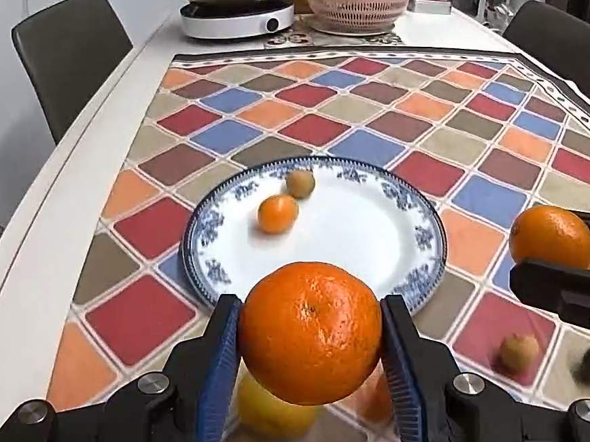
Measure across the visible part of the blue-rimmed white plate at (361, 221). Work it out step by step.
Real size ≈ 22.1 cm
Edges: (186, 227), (445, 236)
Apparent size = sqrt((445 - 186)^2 + (236 - 227)^2) = 259 px
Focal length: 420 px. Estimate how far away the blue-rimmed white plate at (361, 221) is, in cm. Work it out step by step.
Distance from the camera = focal length * real size / apparent size = 420 * 22.1 / 259 = 35.8 cm
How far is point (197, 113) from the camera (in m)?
0.555
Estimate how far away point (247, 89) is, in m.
0.607
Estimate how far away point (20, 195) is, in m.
1.038
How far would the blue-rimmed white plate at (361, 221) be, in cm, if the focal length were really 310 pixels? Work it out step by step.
Distance from the camera = focal length * real size / apparent size = 310 * 22.1 / 259 = 26.5 cm
